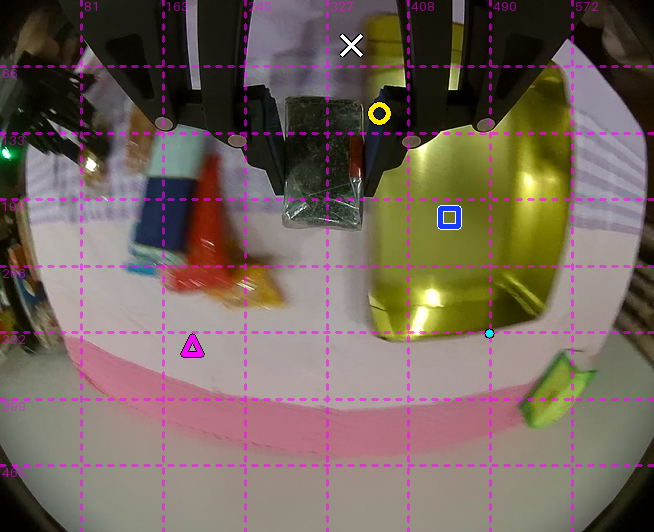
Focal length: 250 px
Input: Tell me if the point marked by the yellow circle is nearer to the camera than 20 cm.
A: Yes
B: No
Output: A: Yes
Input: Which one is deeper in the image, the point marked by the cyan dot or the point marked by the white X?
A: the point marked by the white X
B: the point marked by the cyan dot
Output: B: the point marked by the cyan dot
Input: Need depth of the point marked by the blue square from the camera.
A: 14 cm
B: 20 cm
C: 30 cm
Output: B: 20 cm
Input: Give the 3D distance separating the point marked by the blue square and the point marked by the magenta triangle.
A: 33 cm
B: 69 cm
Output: A: 33 cm
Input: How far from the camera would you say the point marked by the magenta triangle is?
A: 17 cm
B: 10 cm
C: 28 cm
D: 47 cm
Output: C: 28 cm
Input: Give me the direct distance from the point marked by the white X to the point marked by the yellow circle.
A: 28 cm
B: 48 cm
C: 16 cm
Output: C: 16 cm
